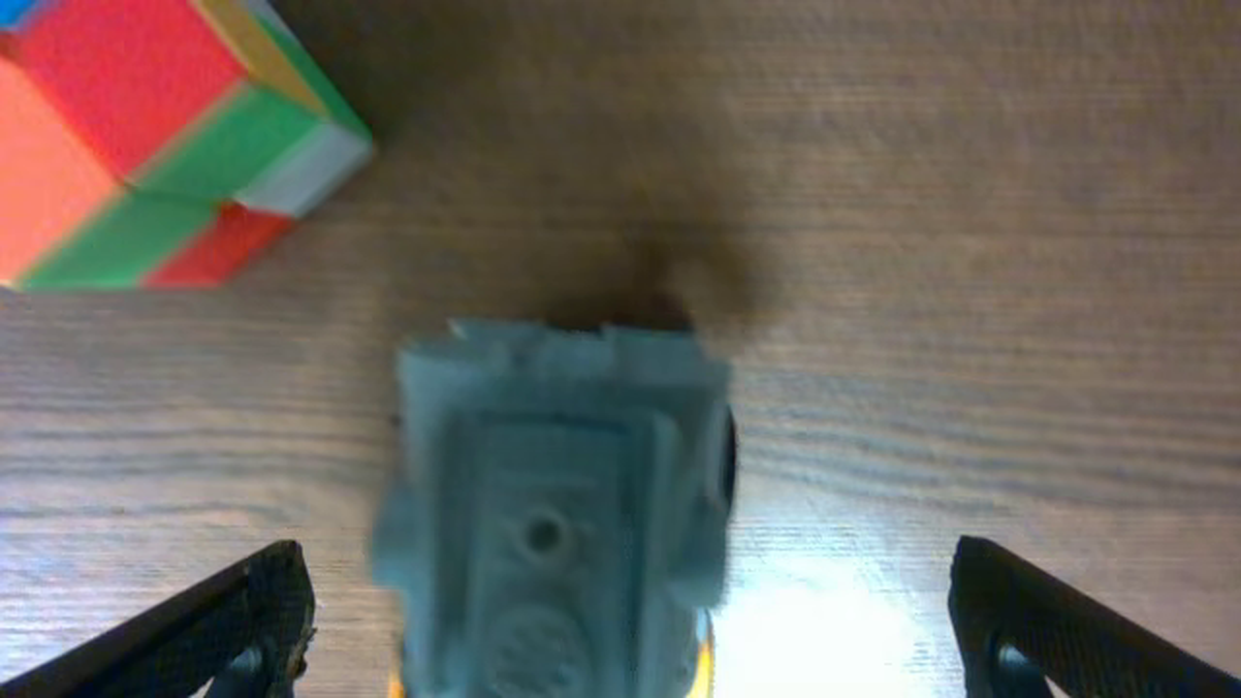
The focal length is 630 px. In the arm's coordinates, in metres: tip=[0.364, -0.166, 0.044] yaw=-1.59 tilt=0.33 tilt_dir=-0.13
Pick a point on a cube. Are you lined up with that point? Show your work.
Cube: pixel (183, 134)
Going straight down, the gripper lands at: (613, 577)
Offset right in the image: about -0.062 m
Offset up in the image: about 0.066 m
Image right, in the arm's axes = (cos(yaw), sin(yaw)) = (cos(-1.59), sin(-1.59)) = (-0.019, -1.000)
Image up, in the arm's axes = (-sin(yaw), cos(yaw)) = (1.000, -0.019)
Move = offset right * image right + offset up * image up = -0.062 * (-0.019, -1.000) + 0.066 * (1.000, -0.019) = (0.067, 0.061) m
Goal = tip + move = (0.364, -0.166) + (0.067, 0.061) = (0.431, -0.105) m
Length of the move = sqrt(0.067^2 + 0.061^2) = 0.091 m
Lined up (within 0.02 m)? 0.091 >= 0.02, so no
